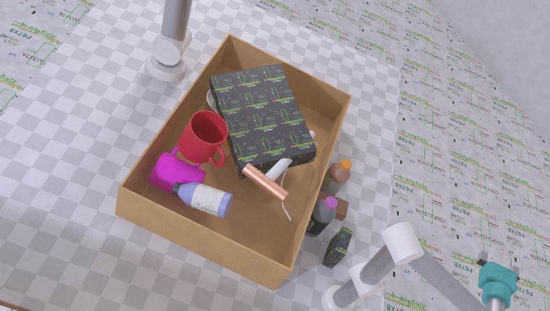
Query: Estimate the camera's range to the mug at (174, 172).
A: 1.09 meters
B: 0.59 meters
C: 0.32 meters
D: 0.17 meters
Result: A
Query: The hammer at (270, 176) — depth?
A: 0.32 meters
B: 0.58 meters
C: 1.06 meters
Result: C
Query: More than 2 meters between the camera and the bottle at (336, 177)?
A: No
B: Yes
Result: A
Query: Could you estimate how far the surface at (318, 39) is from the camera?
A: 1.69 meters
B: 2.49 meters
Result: A
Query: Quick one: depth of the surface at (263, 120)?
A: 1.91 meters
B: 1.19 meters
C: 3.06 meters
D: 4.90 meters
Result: B
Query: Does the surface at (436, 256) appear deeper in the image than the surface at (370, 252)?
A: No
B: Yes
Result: B
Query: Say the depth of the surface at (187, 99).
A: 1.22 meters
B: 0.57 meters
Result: A
